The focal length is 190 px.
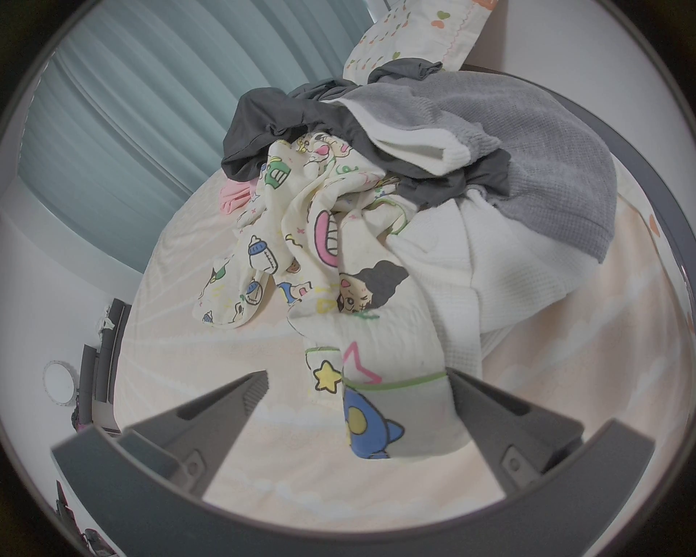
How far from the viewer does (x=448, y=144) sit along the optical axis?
10.5 cm

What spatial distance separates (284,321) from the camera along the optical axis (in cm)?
17.6

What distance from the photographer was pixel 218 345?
20.5 cm

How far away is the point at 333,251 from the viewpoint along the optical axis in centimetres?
13.3

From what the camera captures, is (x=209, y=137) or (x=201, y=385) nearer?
(x=201, y=385)

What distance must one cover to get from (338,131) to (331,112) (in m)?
0.022

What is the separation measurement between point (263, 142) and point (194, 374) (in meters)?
0.349

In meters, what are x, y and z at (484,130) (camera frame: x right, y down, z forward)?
(0.136, -0.148, 0.128)

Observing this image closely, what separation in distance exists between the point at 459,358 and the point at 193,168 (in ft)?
5.686

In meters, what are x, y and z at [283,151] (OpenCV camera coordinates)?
(-0.071, -0.141, 0.177)

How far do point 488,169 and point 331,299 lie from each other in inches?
6.16

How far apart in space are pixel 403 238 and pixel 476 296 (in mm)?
72

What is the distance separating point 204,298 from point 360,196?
0.241 meters

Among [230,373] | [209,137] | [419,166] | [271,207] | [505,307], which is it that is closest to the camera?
[505,307]

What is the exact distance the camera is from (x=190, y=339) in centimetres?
24.4

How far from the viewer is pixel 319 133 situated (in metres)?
0.188

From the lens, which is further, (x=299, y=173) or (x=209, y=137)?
(x=209, y=137)

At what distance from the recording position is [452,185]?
0.120 metres

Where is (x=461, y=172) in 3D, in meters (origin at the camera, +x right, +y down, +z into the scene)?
(0.084, -0.078, 0.113)

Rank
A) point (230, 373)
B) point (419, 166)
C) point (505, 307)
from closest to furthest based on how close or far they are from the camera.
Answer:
point (505, 307), point (419, 166), point (230, 373)

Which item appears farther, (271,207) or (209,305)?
(209,305)

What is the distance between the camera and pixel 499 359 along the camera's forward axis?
89 millimetres

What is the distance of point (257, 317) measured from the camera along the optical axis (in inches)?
7.66
